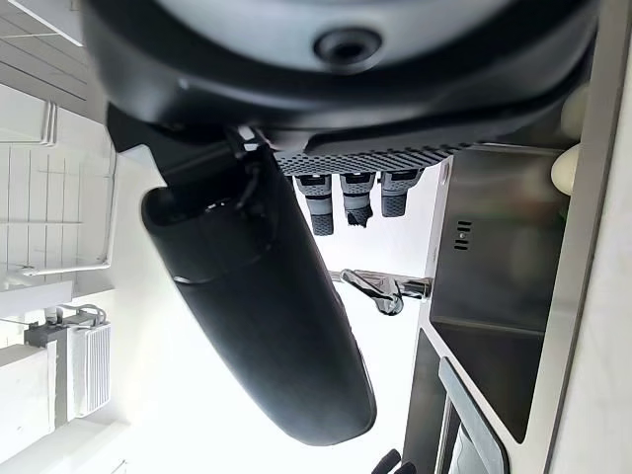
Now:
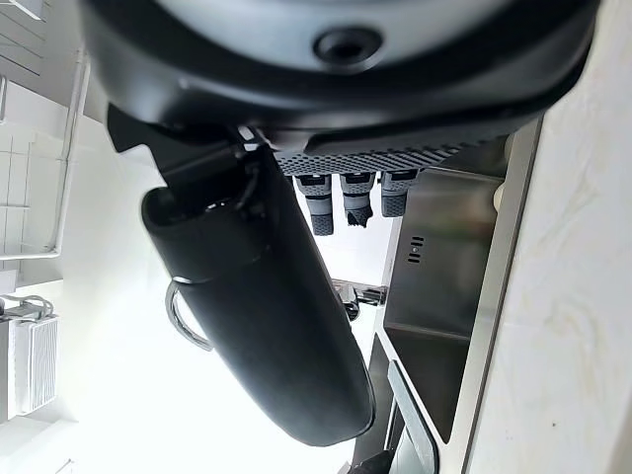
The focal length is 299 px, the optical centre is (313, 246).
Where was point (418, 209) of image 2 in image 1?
[461, 191]
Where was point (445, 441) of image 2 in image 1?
[519, 441]
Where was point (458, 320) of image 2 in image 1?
[517, 312]
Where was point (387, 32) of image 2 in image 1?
on the gripper
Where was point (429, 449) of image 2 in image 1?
[495, 451]
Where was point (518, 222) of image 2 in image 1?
[604, 176]
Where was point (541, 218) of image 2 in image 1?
out of view
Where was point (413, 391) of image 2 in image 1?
[472, 389]
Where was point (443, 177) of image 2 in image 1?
[491, 154]
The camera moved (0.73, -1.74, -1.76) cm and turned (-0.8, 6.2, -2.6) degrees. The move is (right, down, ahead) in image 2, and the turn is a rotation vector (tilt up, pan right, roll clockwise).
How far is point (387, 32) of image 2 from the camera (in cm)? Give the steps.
Match in image 1: it moves with the camera, so can't triangulate
Depth ≈ 3.9 cm
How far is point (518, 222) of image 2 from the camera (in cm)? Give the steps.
Match in image 1: (604, 176)
Lens distortion: small
Without the rotation = (604, 176) rotated by (0.8, -6.2, 2.6) degrees = (550, 190)
Shift in x = 550 - 518 = 32 px
Pixels from centre = 550 - 313 = 237 px
Depth = (focal length * move right - pixels from centre * move ahead) / shift = (299 * 0.73 - 237 * (-1.76)) / 32 = (218.27 - (-417.12)) / 32 = 635.39 / 32 = 19.9 cm
